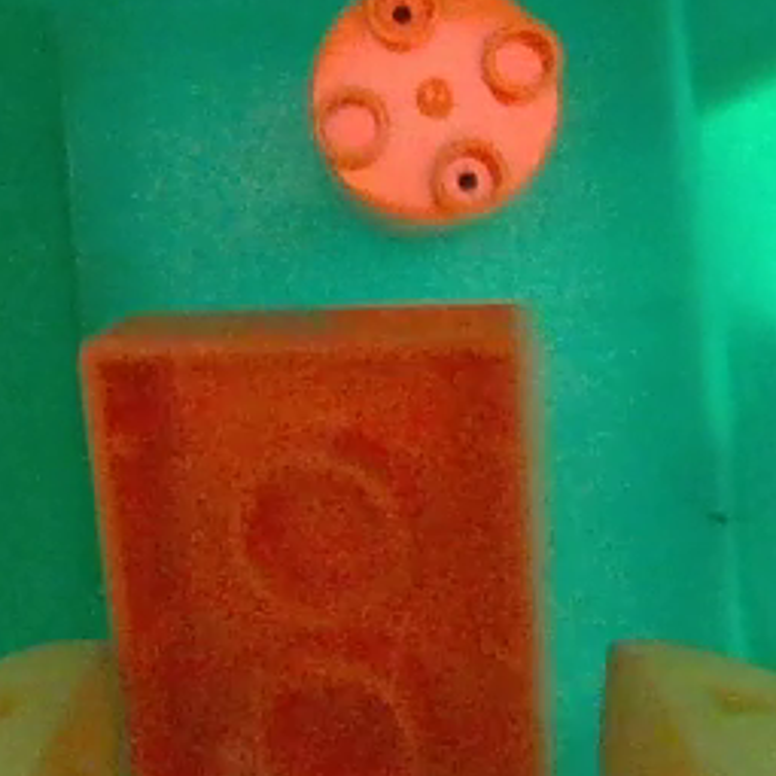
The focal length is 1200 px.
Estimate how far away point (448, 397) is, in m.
0.087
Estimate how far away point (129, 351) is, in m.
0.086
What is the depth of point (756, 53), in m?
0.154
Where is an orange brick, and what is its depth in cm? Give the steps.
Location: (321, 537)
Endpoints: (122, 657), (536, 640)
Size in the image = √((536 − 122)² + (657 − 640)²) = 414 px
Physical size ≈ 3.1 cm
Distance = focal length × physical size / size in the image = 1200 × 3.1 / 414 = 9.0 cm
